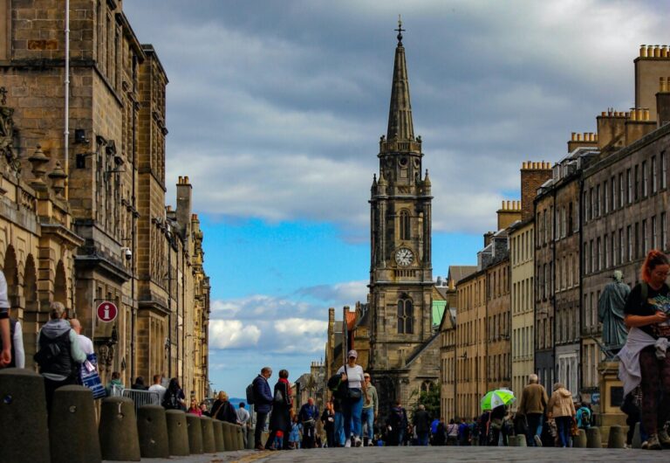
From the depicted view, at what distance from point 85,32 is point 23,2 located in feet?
7.34

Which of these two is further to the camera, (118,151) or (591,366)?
(591,366)

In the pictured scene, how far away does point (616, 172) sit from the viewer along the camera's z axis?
75438 mm

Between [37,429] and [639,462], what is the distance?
6.16m

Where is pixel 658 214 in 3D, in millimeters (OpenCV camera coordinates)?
(13529, -712, 68312)

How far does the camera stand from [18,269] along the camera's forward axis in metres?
38.8

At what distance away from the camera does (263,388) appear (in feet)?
98.9

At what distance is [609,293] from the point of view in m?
31.0

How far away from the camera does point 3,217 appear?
1420 inches

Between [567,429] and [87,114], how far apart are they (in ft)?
72.0

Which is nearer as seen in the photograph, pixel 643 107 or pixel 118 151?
pixel 118 151

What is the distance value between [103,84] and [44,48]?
3.73 m

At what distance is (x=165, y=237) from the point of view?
7925 cm

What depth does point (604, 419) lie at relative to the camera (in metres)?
37.1

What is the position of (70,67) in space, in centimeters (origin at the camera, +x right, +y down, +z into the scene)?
(-815, -504, 5025)

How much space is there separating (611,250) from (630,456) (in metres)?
59.5

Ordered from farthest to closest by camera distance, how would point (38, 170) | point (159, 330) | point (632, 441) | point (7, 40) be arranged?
point (159, 330) > point (7, 40) > point (38, 170) > point (632, 441)

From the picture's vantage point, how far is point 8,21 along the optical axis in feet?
162

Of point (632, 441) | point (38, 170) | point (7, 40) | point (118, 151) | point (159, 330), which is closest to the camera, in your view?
point (632, 441)

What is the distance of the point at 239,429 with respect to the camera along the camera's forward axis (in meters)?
41.3

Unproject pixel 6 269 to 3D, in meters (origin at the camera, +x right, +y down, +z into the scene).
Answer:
(-7.71, 0.89, 38.31)

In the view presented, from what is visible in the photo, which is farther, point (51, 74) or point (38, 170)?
point (51, 74)

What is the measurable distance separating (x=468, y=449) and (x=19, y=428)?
38.0 ft
